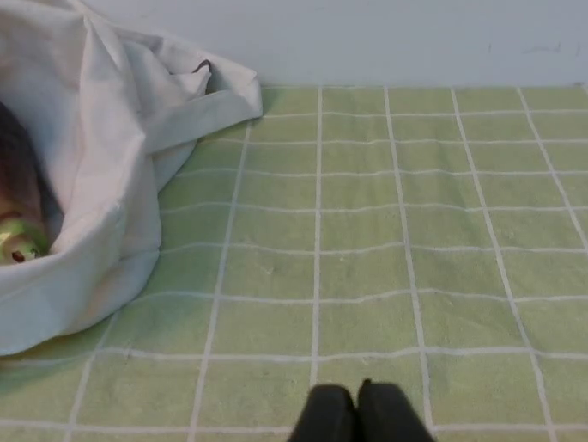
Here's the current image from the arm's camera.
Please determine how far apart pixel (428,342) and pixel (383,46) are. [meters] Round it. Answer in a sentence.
The 3D distance between pixel (428,342) and pixel (383,46) comes to 0.28m.
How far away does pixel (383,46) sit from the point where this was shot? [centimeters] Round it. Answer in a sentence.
Pixel (383,46) sits 55cm from the camera.
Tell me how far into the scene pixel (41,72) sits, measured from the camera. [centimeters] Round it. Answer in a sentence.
Pixel (41,72) sits 44cm from the camera.
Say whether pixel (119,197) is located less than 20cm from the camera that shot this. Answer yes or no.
No
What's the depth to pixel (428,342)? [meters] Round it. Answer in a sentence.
Along the camera's viewing axis, pixel (428,342) is 0.34m out.
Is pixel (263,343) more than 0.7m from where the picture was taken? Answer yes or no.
No
